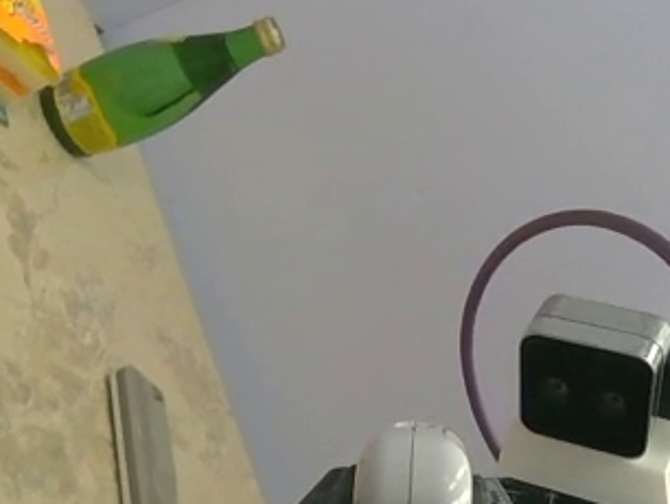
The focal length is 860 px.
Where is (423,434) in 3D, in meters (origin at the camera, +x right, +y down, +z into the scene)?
(0.013, 0.026, 0.121)

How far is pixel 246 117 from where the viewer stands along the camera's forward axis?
0.93 m

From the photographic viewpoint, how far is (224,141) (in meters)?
0.92

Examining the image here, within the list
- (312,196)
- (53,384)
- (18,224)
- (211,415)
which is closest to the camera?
(53,384)

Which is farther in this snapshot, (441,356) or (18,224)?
(441,356)

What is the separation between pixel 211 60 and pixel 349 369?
0.32m

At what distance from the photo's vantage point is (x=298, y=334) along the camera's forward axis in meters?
0.86

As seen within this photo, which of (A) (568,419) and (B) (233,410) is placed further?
(B) (233,410)

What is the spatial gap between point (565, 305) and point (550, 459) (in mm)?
48

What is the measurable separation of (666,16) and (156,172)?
54.5cm

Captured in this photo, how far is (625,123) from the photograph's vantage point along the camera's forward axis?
83.8 cm

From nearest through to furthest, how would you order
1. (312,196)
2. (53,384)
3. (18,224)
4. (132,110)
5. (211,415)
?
1. (53,384)
2. (18,224)
3. (132,110)
4. (211,415)
5. (312,196)

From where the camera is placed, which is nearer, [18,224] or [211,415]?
[18,224]

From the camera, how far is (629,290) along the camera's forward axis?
31.46 inches

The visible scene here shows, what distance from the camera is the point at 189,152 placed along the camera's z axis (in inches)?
36.56

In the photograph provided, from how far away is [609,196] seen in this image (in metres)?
0.83

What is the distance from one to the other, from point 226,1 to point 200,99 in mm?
285

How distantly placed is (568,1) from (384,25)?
19.0 cm

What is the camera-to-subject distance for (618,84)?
84.8 cm

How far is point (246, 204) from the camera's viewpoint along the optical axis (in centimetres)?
90.3

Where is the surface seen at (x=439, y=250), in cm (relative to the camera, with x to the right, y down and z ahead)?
(10.4, -0.1, 85.1)

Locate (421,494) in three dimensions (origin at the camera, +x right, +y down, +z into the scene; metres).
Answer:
(0.011, 0.032, 0.112)

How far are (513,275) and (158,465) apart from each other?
406mm
